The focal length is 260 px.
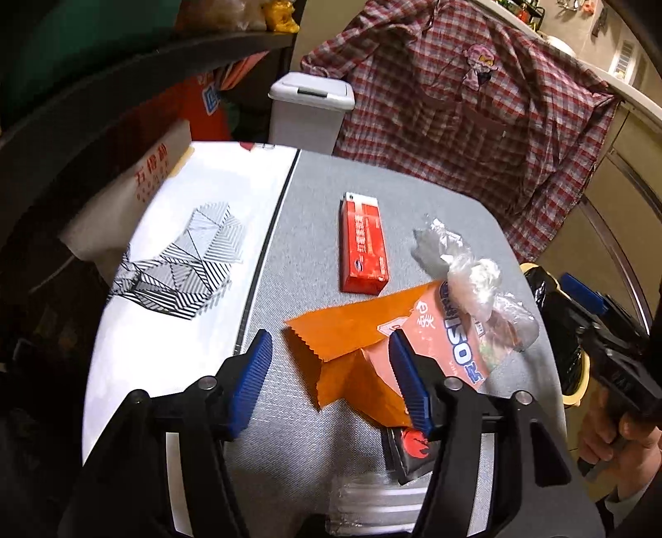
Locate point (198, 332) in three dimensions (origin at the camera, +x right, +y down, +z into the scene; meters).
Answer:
(-0.093, 0.044, 0.157)

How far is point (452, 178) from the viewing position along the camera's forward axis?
2.519ft

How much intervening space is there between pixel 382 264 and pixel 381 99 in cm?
69.8

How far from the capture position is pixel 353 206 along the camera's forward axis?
0.800ft

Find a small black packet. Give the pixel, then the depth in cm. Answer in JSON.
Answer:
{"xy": [410, 451], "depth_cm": 13.6}

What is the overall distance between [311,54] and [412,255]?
0.654 meters

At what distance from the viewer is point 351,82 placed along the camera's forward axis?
59.0cm

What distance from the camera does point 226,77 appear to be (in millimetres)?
337

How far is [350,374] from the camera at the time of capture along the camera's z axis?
0.477 feet

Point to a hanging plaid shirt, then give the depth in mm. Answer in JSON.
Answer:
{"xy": [476, 104], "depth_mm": 542}

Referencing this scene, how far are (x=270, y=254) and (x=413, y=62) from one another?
0.711 metres

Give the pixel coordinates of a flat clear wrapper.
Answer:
[372, 501]

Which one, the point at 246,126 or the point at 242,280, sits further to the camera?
the point at 246,126

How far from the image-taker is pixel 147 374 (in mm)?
128

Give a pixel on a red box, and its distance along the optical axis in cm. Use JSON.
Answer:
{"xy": [362, 248], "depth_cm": 21.2}

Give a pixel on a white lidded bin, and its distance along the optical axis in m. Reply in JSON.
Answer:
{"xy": [310, 108], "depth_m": 0.478}

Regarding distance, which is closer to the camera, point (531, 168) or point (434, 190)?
point (434, 190)

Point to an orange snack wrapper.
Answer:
(352, 331)

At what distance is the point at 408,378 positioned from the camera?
0.282 feet

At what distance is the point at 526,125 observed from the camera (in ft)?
1.468

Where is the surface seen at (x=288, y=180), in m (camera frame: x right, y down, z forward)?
(-0.050, -0.104, 0.284)

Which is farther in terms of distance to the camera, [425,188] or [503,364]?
[425,188]

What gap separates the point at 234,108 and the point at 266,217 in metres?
0.592
